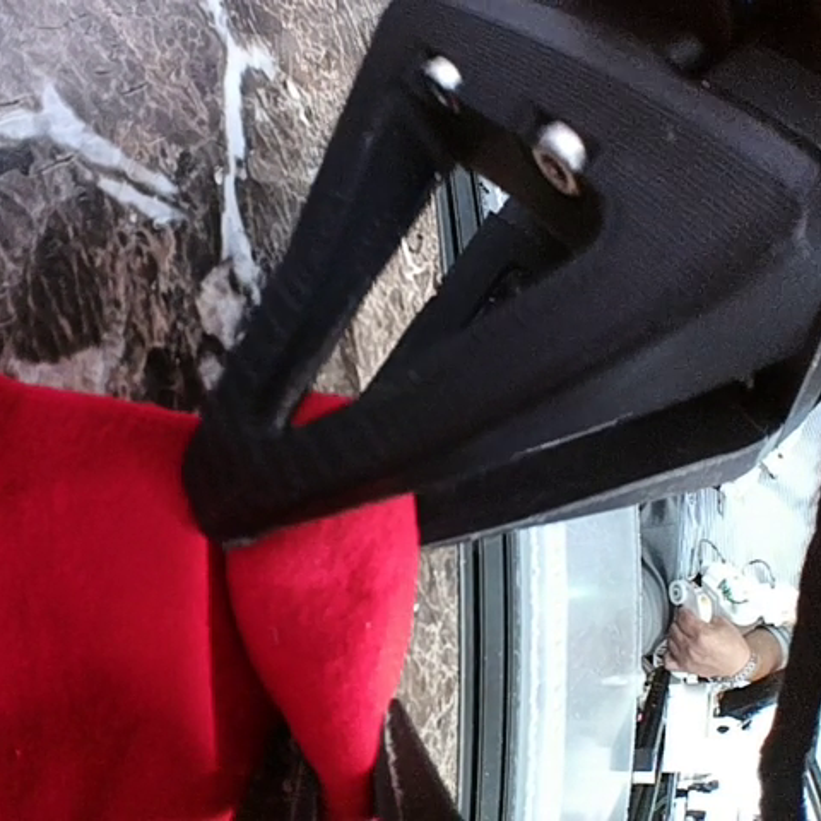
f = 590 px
- Should the end effector go left or right so it's aligned with the red fabric at column 24, row 640?
- That's left.
- In the wrist image, what vertical offset does the red fabric at column 24, row 640 have from the end effector's pointing axis?
- Go 3.8 cm up.
